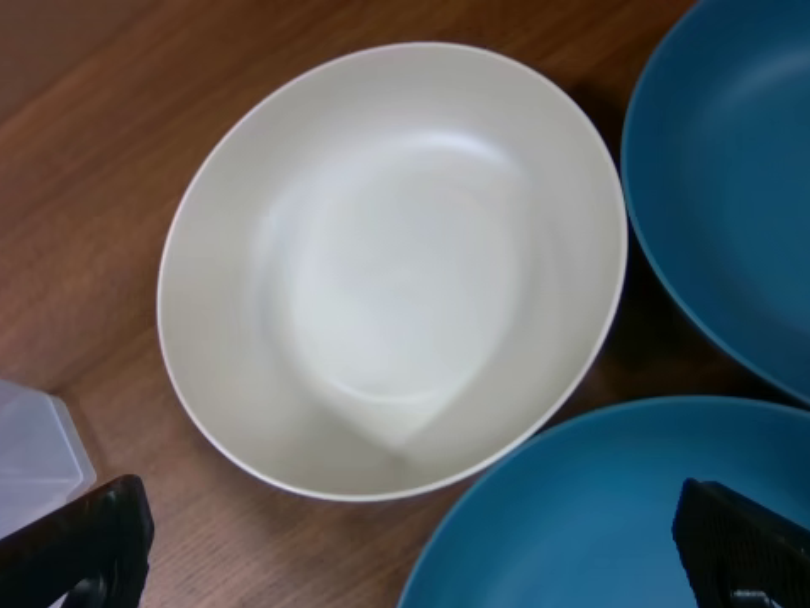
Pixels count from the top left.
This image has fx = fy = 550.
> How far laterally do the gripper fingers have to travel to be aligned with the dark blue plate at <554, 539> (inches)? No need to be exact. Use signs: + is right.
2
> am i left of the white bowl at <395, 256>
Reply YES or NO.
NO
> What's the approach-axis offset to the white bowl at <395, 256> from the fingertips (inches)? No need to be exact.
7
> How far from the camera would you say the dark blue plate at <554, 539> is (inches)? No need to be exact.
8
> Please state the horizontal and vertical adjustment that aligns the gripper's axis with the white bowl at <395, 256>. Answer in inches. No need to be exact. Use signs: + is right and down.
(-1, 1)
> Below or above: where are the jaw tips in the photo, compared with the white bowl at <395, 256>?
below
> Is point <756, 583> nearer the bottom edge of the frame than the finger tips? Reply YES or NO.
YES
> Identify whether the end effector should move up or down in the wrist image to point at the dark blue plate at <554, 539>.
down
